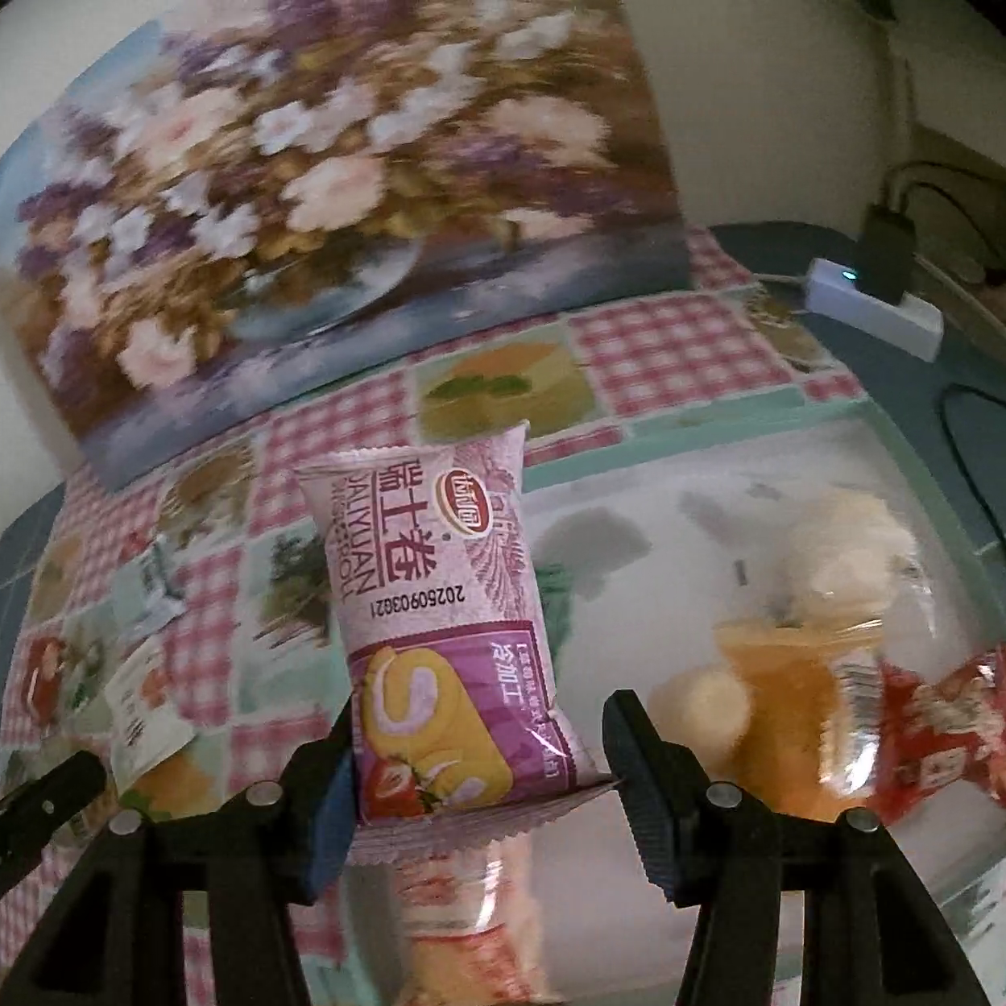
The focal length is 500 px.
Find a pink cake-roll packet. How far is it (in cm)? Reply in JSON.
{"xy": [438, 637], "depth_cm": 9.3}
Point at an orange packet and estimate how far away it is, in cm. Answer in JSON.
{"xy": [792, 693], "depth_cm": 13.6}
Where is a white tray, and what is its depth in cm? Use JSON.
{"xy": [640, 516], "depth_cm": 23.0}
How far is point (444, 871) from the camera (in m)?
0.138
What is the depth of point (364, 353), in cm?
35.4
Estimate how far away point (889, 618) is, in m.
0.168
